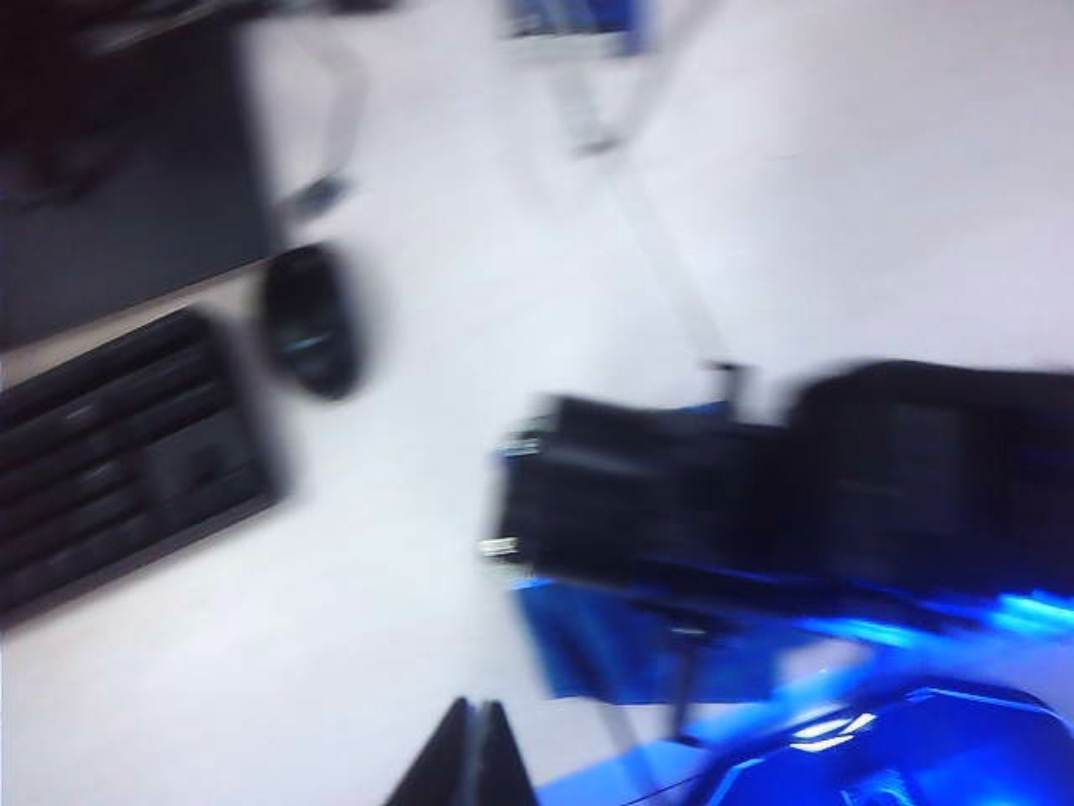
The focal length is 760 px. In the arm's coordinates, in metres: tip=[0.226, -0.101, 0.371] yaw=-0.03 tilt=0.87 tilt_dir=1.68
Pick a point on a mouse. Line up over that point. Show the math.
Mouse: at (314, 318)
Where the gripper would land: (628, 692)
Error right in the image ~ -0.190 m
Error up in the image ~ 0.212 m
Image right, in the arm's axes = (cos(yaw), sin(yaw)) = (cos(-0.03), sin(-0.03)) = (1.000, -0.030)
Image up, in the arm's axes = (-sin(yaw), cos(yaw)) = (0.030, 1.000)
Move = error right * image right + error up * image up = -0.190 * (1.000, -0.030) + 0.212 * (0.030, 1.000) = (-0.184, 0.218) m
Target = tip + move = (0.226, -0.101) + (-0.184, 0.218) = (0.042, 0.117) m
Length of the move = sqrt((-0.184)**2 + 0.218**2) = 0.285 m
Lined up before the move (within 0.02 m)? 0.285 >= 0.02, so no
